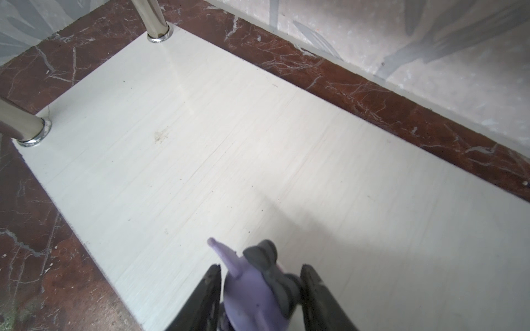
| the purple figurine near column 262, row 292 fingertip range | 1.8 centimeters |
